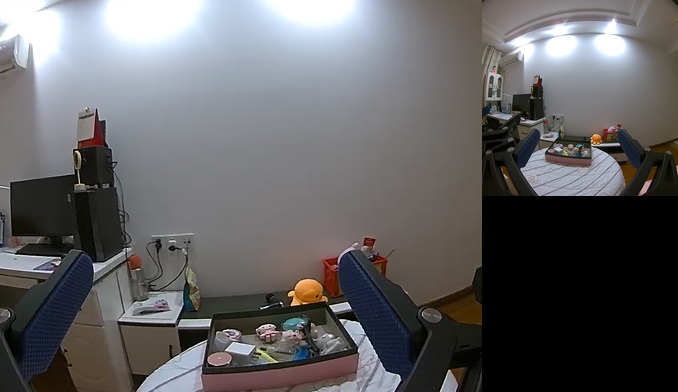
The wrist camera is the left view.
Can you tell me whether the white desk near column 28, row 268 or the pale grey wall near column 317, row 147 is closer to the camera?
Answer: The white desk
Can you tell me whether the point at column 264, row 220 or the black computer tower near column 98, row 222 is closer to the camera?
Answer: The black computer tower near column 98, row 222
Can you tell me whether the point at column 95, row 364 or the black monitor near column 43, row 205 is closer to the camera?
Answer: The point at column 95, row 364
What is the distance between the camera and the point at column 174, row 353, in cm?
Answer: 128.6 cm
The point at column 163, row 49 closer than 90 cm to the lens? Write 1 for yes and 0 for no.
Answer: 0
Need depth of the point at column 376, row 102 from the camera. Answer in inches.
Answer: 64.4 in
